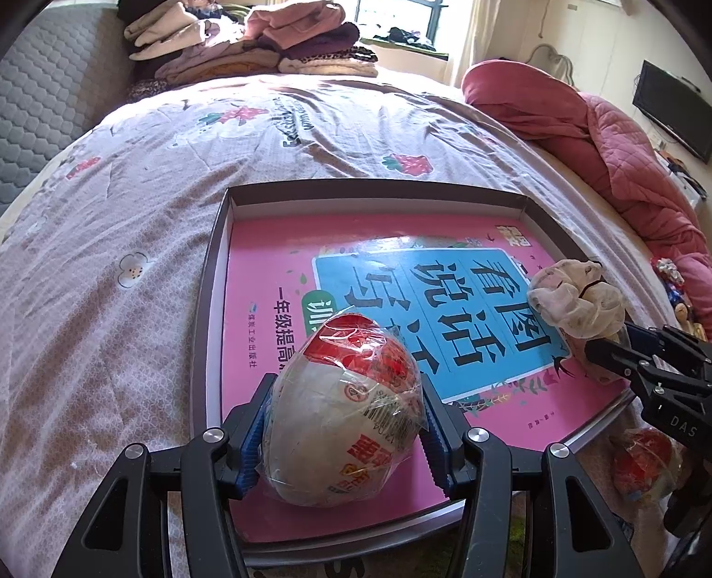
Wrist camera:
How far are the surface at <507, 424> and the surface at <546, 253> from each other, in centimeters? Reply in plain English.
The distance separating the surface at <507, 424> and the surface at <546, 253> is roughly 19.2cm.

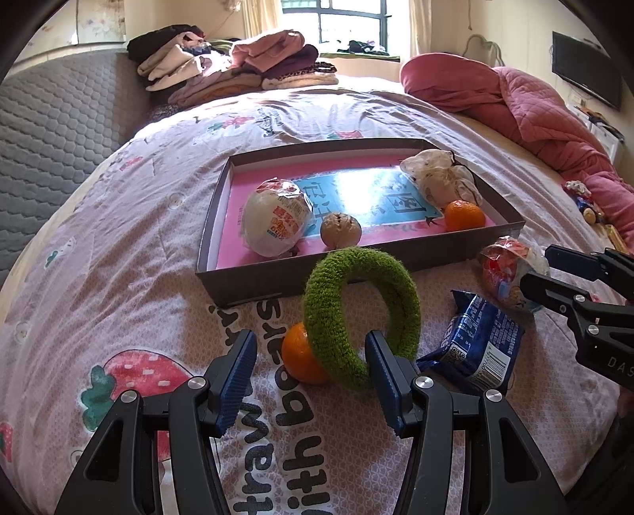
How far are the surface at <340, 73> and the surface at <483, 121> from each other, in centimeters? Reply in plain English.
The distance separating the surface at <340, 73> and the surface at <483, 121> is roughly 227.2cm.

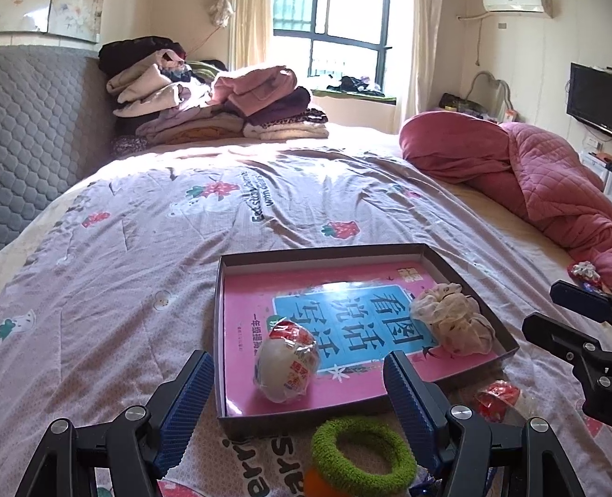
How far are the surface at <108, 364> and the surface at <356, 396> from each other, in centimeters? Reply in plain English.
The distance separating the surface at <108, 364> and the surface at <356, 396> is roughly 23.8cm.

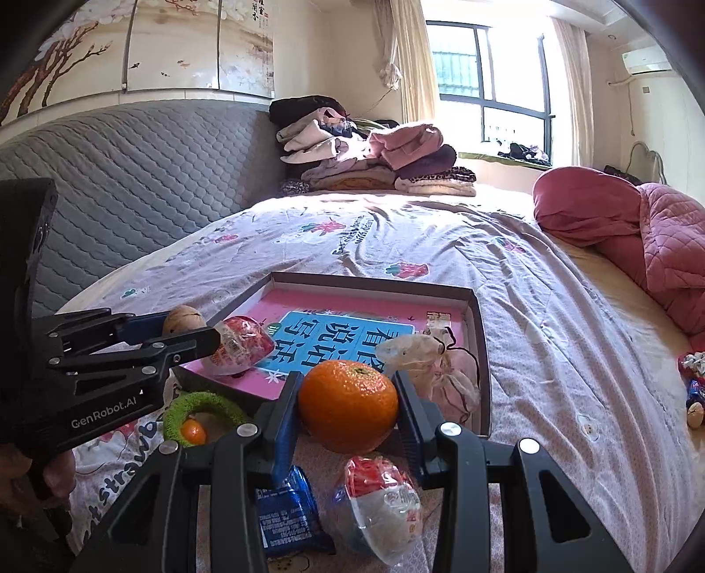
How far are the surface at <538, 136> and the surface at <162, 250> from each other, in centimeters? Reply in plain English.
The distance separating the surface at <538, 136> and the surface at <162, 250> is roughly 379.3cm.

